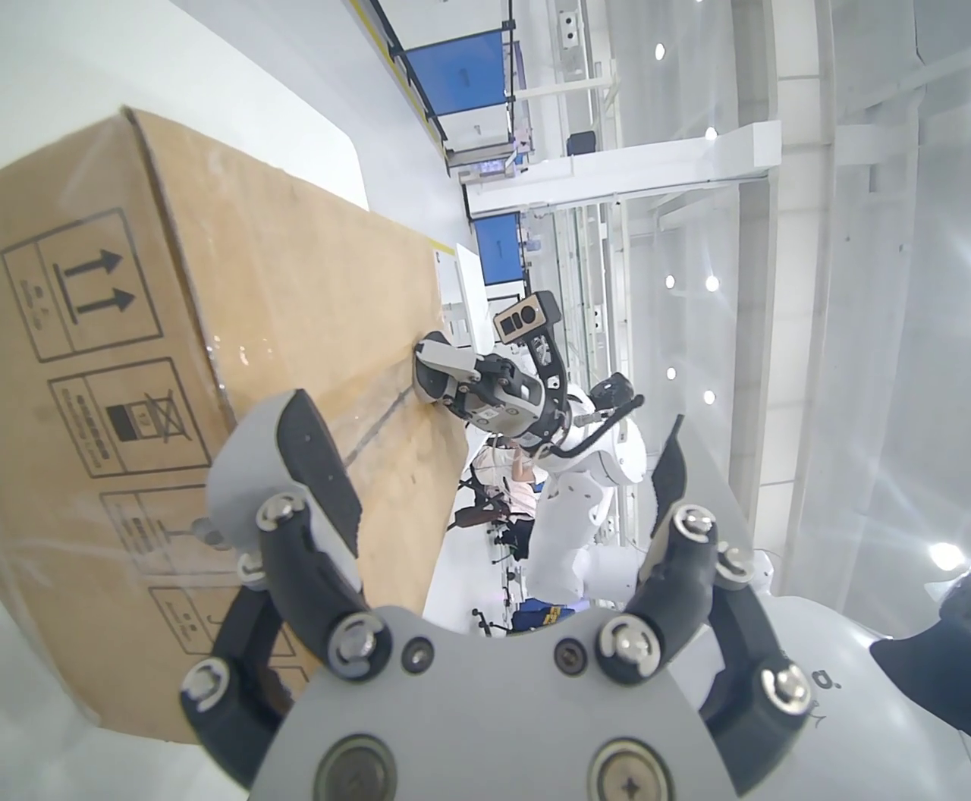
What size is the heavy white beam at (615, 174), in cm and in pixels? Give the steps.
Actual size ≈ 388.5 cm
Edge pixels: (468, 201), (781, 145)
Size in pixels = sqrt((781 - 468)^2 + (201 - 145)^2) = 318 px
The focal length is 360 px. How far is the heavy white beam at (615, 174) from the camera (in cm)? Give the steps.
Depth = focal length * actual size / size in pixels = 360 * 388.5 / 318 = 439.8 cm
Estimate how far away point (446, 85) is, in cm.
358.3
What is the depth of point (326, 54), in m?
1.853
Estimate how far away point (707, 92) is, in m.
3.918
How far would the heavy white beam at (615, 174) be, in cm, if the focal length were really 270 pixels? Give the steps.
Depth = focal length * actual size / size in pixels = 270 * 388.5 / 318 = 329.9 cm
